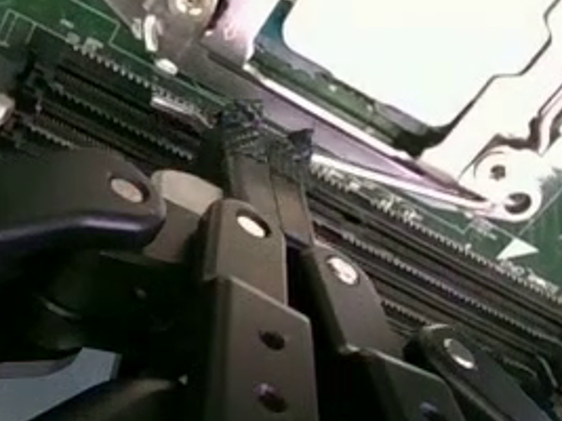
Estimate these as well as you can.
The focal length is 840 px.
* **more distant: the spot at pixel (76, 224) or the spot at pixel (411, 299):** The spot at pixel (411, 299)
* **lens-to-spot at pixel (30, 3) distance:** 152 mm
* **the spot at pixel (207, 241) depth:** 110 mm
